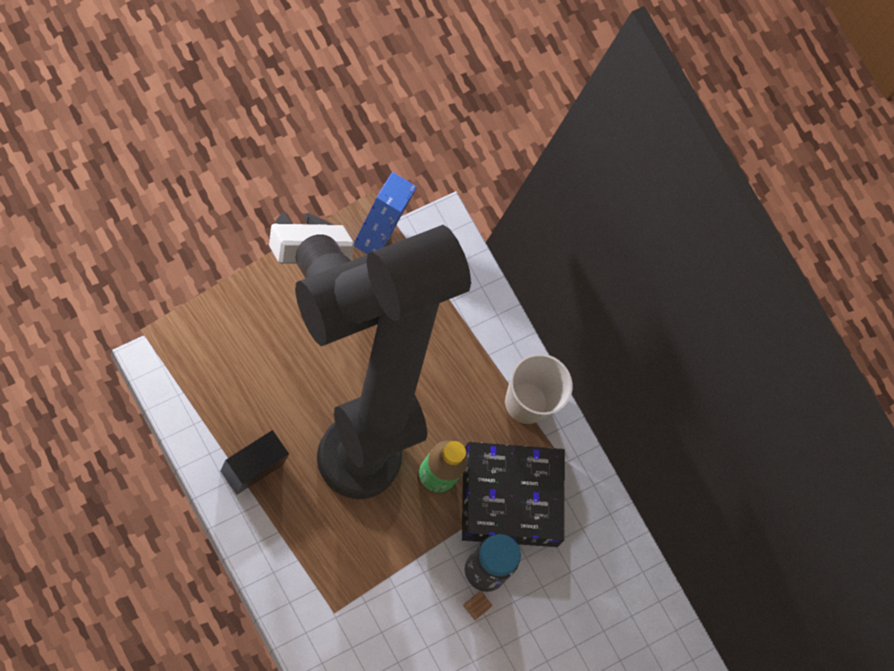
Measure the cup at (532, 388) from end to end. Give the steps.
Physical size ≈ 9.7 cm
Edges: (506, 402), (567, 370)
Apparent size = √((567 − 506)² + (402 − 370)²) = 69 px
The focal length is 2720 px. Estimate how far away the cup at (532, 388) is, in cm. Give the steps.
Distance from the camera = focal length × physical size / apparent size = 2720 × 9.7 / 69 = 382.4 cm
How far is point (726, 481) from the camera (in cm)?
395.7
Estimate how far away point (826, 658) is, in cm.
391.0
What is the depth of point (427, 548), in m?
3.763
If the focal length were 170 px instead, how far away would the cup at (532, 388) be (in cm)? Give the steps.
Distance from the camera = focal length × physical size / apparent size = 170 × 9.7 / 69 = 23.9 cm
